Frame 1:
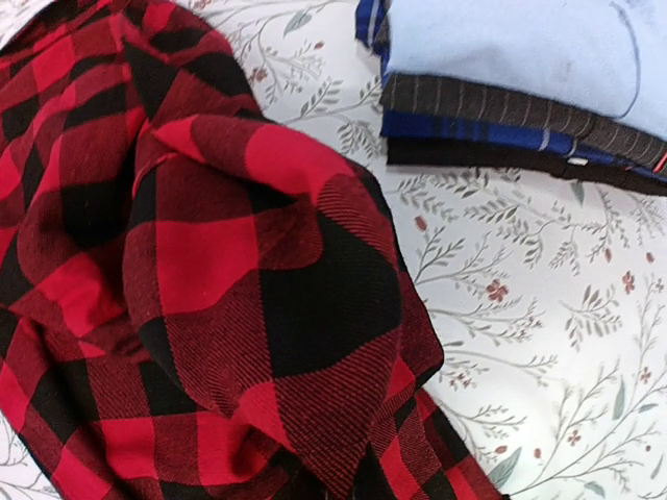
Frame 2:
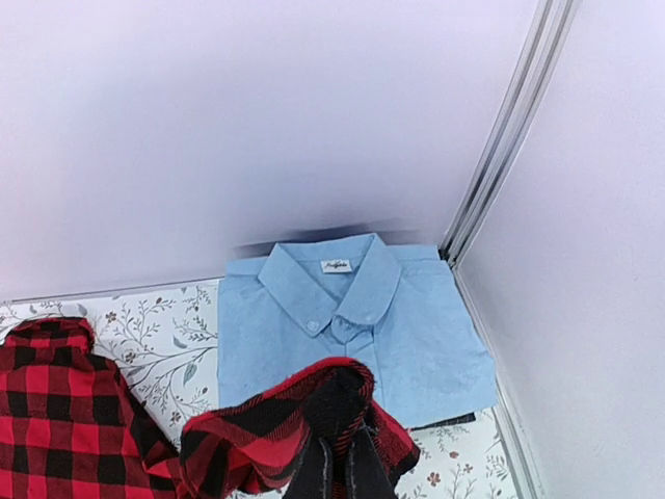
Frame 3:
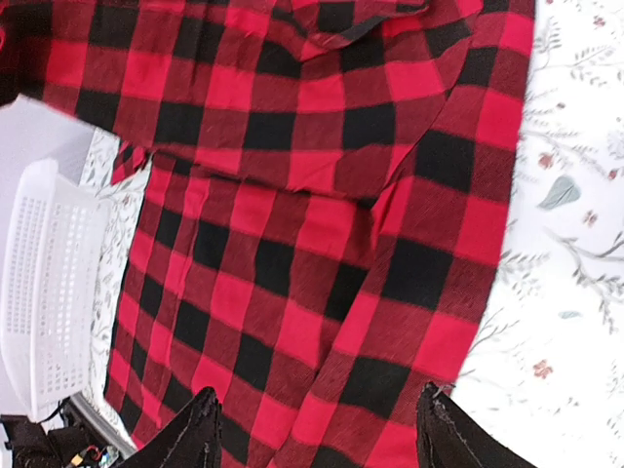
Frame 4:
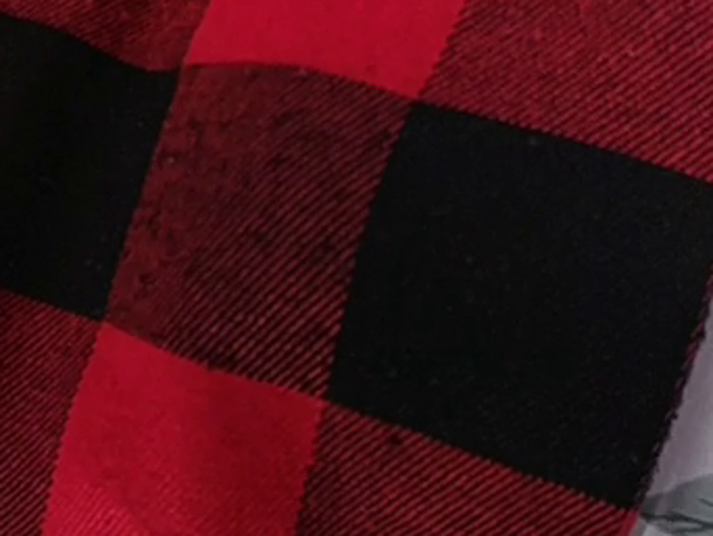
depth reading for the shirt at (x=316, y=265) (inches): 3.4
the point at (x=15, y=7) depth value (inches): 4.1
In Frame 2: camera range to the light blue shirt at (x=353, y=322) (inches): 13.6
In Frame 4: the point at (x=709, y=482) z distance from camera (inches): 3.1
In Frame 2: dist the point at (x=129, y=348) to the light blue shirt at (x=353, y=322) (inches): 12.3
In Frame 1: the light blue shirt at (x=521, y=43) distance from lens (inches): 4.6
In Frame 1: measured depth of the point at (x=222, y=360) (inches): 3.9
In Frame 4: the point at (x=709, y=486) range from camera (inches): 3.1
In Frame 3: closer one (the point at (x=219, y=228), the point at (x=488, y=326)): point at (x=488, y=326)
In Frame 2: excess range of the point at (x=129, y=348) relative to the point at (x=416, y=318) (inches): 2.3
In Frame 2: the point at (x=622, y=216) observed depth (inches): 10.0
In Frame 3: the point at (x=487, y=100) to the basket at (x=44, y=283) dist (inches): 18.7
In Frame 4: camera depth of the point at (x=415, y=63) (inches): 3.4
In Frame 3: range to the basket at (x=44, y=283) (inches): 11.9
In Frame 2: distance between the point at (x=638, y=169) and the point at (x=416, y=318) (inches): 10.5
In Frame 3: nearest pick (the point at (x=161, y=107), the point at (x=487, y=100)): point at (x=487, y=100)
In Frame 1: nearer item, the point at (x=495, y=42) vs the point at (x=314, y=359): point at (x=314, y=359)
